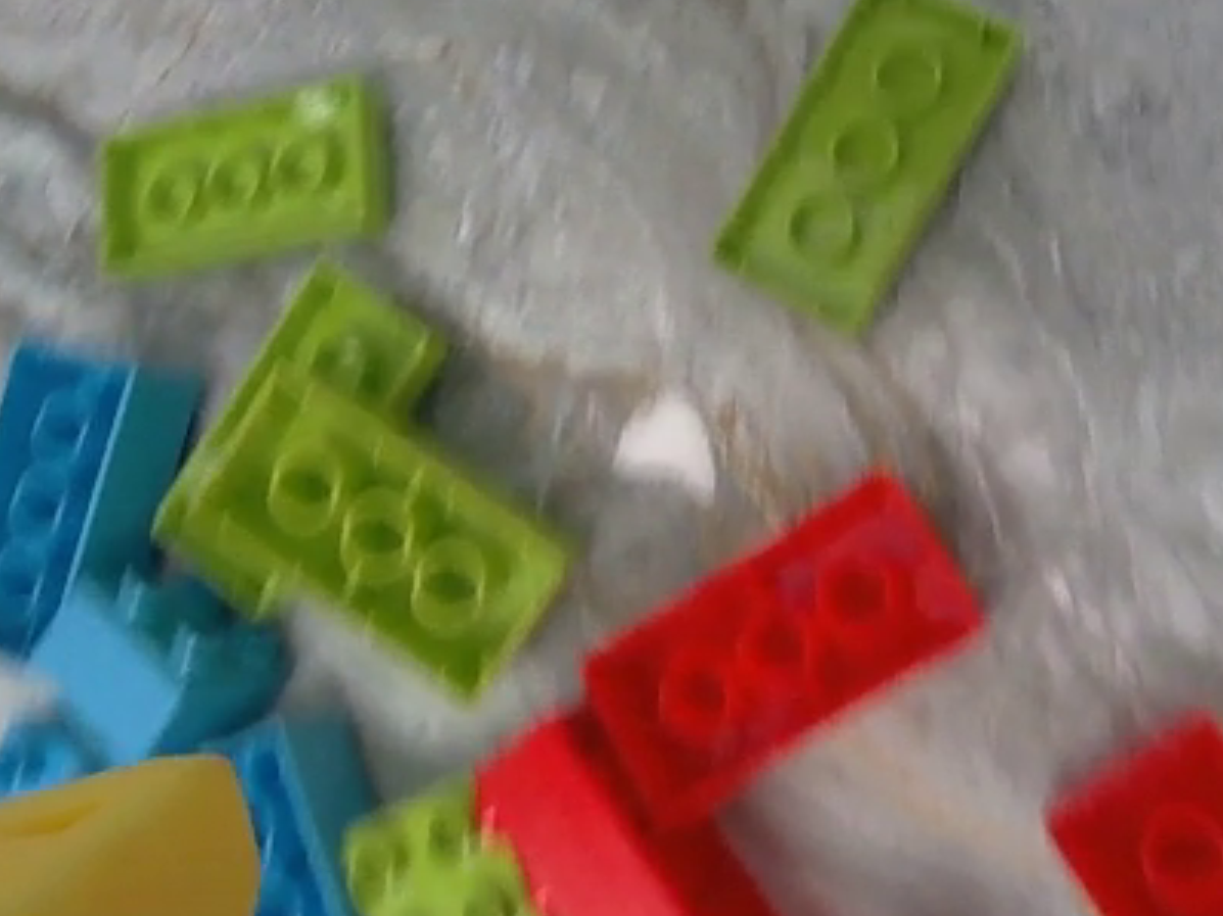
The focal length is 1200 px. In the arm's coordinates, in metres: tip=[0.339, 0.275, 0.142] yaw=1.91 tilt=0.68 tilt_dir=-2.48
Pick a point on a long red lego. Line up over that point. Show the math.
Long red lego: pixel (786, 638)
Where the gripper would land: (967, 680)
Gap right in the picture ≈ -0.028 m
Gap up in the picture ≈ 0.009 m
Picture right, in the arm's axes = (cos(yaw), sin(yaw)) = (cos(1.91), sin(1.91)) = (-0.333, 0.943)
Picture up, in the arm's axes = (-sin(yaw), cos(yaw)) = (-0.943, -0.333)
Move = gap right · picture right + gap up · picture up = -0.028 · (-0.333, 0.943) + 0.009 · (-0.943, -0.333) = (0.001, -0.029) m
Goal = tip + move = (0.339, 0.275) + (0.001, -0.029) = (0.340, 0.246) m
Distance to move = √(0.001² + (-0.029)²) = 0.029 m
Lined up before the move (within 0.02 m)? 0.029 ≥ 0.02, so no
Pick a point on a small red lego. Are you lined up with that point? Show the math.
Small red lego: pixel (1175, 837)
Where the gripper would land: (967, 680)
Gap right in the picture ≈ 0.033 m
Gap up in the picture ≈ -0.022 m
Picture right, in the arm's axes = (cos(yaw), sin(yaw)) = (cos(1.91), sin(1.91)) = (-0.333, 0.943)
Picture up, in the arm's axes = (-sin(yaw), cos(yaw)) = (-0.943, -0.333)
Move = gap right · picture right + gap up · picture up = 0.033 · (-0.333, 0.943) + (-0.022) · (-0.943, -0.333) = (0.010, 0.038) m
Goal = tip + move = (0.339, 0.275) + (0.010, 0.038) = (0.349, 0.313) m
Distance to move = √(0.010² + 0.038²) = 0.039 m
Lined up (within 0.02 m)? 0.039 ≥ 0.02, so no
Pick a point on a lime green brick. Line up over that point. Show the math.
Lime green brick: pixel (908, 81)
Where the gripper would land: (967, 680)
Gap right in the picture ≈ -0.004 m
Gap up in the picture ≈ 0.109 m
Picture right, in the arm's axes = (cos(yaw), sin(yaw)) = (cos(1.91), sin(1.91)) = (-0.333, 0.943)
Picture up, in the arm's axes = (-sin(yaw), cos(yaw)) = (-0.943, -0.333)
Move = gap right · picture right + gap up · picture up = -0.004 · (-0.333, 0.943) + 0.109 · (-0.943, -0.333) = (-0.101, -0.040) m
Goal = tip + move = (0.339, 0.275) + (-0.101, -0.040) = (0.238, 0.235) m
Distance to move = √((-0.101)² + (-0.040)²) = 0.109 m
Lined up before the move (within 0.02 m)? 0.109 ≥ 0.02, so no
